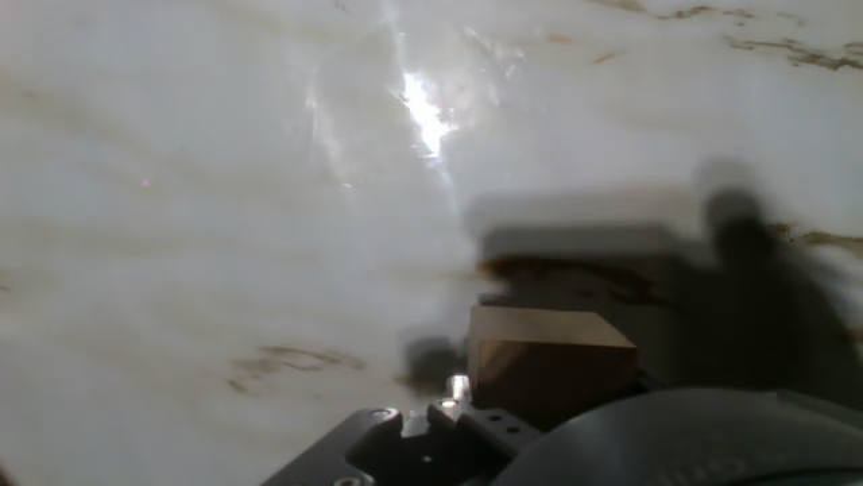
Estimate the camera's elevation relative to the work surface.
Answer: 31.7 centimetres
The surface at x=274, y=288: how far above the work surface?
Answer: 0.0 centimetres
